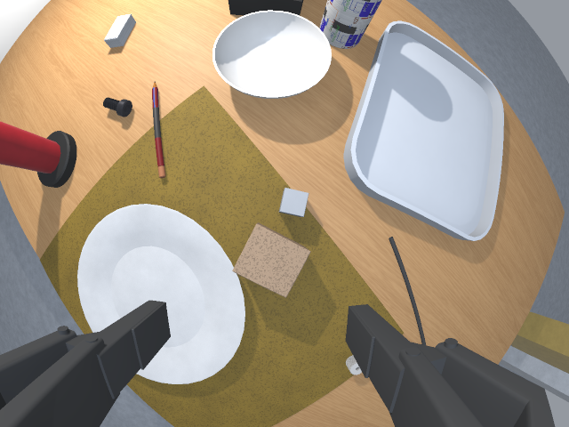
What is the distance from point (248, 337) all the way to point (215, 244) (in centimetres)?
13.2

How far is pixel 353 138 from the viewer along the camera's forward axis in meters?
0.276

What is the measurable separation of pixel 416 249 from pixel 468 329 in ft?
0.684

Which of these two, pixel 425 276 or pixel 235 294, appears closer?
pixel 235 294

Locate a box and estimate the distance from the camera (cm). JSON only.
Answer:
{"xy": [271, 260], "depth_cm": 24.0}

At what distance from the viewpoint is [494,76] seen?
51.24 inches

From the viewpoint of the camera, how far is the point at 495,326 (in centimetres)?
32.2

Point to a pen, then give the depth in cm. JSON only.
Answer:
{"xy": [157, 132], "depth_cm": 27.9}

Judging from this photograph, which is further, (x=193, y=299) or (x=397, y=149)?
(x=397, y=149)

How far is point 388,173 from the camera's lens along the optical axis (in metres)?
0.305

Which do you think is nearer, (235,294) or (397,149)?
(235,294)

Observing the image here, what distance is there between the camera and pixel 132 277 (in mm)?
276

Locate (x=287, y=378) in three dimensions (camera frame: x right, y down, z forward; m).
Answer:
(0.004, 0.231, 0.292)

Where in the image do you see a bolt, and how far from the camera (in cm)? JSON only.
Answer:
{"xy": [118, 106], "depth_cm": 26.0}

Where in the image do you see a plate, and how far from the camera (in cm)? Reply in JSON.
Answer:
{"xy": [169, 273], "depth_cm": 28.1}

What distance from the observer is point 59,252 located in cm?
27.0

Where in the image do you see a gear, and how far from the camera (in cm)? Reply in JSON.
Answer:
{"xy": [353, 366], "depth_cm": 27.7}

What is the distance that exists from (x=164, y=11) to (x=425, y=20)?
1.621ft

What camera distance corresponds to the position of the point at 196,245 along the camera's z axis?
274 millimetres

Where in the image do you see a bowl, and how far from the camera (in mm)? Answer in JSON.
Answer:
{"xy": [271, 54], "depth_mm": 297}

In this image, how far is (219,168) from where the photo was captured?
0.958ft

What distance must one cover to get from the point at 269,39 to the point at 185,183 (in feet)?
0.779

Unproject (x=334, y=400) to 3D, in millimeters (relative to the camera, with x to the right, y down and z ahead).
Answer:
(77, 288, 297)
